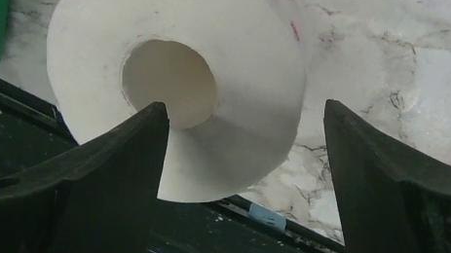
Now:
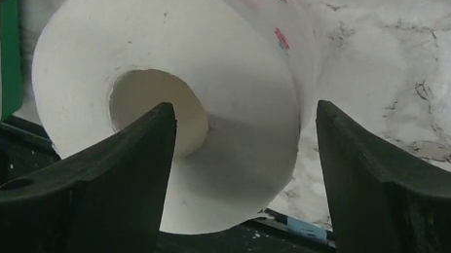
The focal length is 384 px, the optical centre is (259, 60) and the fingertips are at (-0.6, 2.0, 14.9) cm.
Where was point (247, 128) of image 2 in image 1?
[254, 109]
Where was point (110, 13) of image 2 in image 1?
out of view
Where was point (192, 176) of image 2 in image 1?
[192, 148]
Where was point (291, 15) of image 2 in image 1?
[298, 11]
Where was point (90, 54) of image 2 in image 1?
[113, 18]
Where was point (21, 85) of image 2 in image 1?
[3, 41]
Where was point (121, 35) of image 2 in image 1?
[149, 4]
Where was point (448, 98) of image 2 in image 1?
[417, 109]
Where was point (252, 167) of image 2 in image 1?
[252, 146]
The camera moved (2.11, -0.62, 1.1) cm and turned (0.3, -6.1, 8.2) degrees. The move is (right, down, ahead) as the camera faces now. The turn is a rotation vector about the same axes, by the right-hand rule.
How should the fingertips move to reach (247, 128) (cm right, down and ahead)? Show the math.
In image 1: (254, 109)
Lens distortion: small
With the camera's turn undone = (254, 109) rotated by (-0.3, 6.1, -8.2) degrees = (302, 109)
Parallax in x = 302 - 247 = 55 px
Pixels from centre = 302 - 259 = 43 px
Depth = (focal length * move right - pixels from centre * move ahead) / parallax = (384 * 2.11 - 43 * 1.1) / 55 = (810.24 - 47.3) / 55 = 762.94 / 55 = 13.9 cm
Right of the camera = (x - centre x) * depth / focal length = (247 - 259) * 13.9 / 384 = -0.4 cm
Down from the camera = (y - centre y) * depth / focal length = (128 - 60) * 13.9 / 384 = 2.5 cm
From the fingertips = (right, down, depth) - fingertips = (-0.4, 2.5, 13.9) - (-0.6, 2.0, 14.9) = (0.2, 0.5, -1.0) cm
Between the fingers? yes
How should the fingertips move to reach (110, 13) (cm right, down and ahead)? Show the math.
In image 1: out of view, so can't triangulate
Depth ≈ 13.6 cm
Right of the camera = (x - centre x) * depth / focal length = (110 - 259) * 13.6 / 384 = -5.3 cm
Down from the camera = (y - centre y) * depth / focal length = (13 - 60) * 13.6 / 384 = -1.7 cm
From the fingertips = (right, down, depth) - fingertips = (-5.3, -1.7, 13.6) - (-0.6, 2.0, 14.9) = (-4.7, -3.7, -1.3) cm
Between the fingers? no
